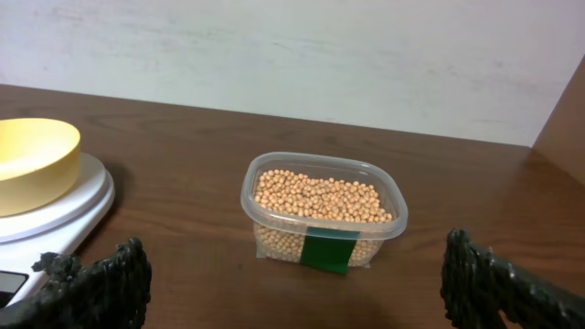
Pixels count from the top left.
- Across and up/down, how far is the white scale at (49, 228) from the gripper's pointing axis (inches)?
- left by 8.5 inches and down by 3.6 inches
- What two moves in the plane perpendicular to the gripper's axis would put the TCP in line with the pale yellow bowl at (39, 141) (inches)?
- left by 10.6 inches and down by 1.5 inches
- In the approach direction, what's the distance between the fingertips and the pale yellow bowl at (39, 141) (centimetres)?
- roughly 22.3 centimetres
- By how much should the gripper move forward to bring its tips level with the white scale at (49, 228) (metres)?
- roughly 0.142 metres
